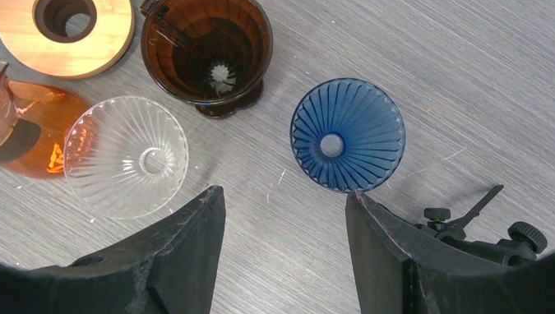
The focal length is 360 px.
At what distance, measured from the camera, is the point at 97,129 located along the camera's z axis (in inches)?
11.69

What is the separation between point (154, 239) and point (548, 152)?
43.1cm

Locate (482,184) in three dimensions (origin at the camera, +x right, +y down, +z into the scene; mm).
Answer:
(217, 29, 367)

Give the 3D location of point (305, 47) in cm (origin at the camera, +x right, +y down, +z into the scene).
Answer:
(3.0, -11.7, 37.6)

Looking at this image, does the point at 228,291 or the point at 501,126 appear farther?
the point at 501,126

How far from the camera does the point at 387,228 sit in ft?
0.323

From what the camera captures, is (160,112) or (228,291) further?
(228,291)

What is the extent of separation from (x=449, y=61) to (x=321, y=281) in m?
0.272

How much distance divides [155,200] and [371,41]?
0.904 feet

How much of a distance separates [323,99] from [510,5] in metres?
0.267

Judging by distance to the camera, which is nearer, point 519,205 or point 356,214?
point 356,214

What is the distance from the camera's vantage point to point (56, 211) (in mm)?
353

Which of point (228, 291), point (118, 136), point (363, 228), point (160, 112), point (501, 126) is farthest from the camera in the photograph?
point (501, 126)

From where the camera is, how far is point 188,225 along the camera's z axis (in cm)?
10.3

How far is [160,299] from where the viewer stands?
7.8cm

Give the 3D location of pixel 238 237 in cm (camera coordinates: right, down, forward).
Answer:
(-3.8, 8.0, 35.5)

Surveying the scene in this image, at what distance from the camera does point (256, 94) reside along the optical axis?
0.356 meters

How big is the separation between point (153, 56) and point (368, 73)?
0.215 meters

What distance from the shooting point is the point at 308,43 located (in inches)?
14.83

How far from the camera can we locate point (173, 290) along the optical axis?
0.284 ft

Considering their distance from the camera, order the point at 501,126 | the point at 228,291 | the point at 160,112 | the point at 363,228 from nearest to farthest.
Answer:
the point at 363,228 < the point at 160,112 < the point at 228,291 < the point at 501,126

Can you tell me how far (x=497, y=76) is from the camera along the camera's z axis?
379mm

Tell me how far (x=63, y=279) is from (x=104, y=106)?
271 millimetres
